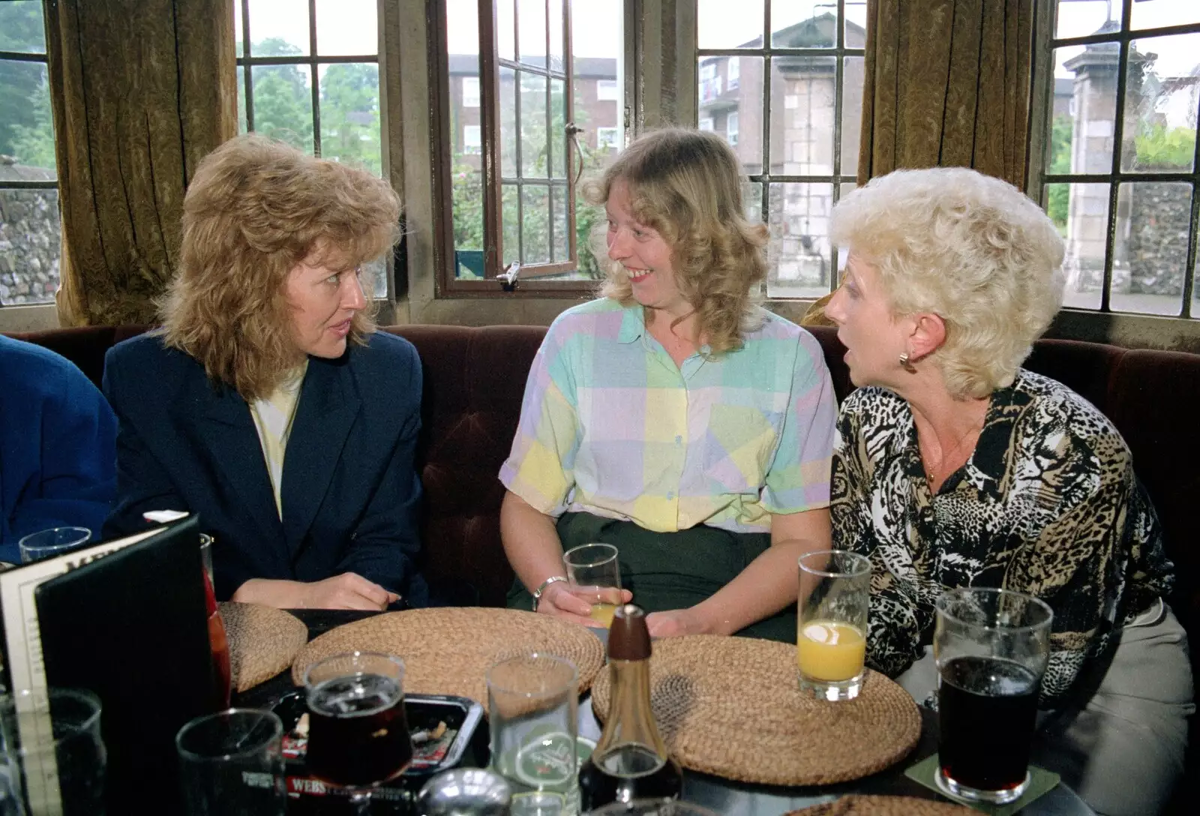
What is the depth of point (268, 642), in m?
1.324
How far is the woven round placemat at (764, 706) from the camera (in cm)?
111.2
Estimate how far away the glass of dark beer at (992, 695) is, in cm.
103.8
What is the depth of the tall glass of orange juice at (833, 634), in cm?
120.0
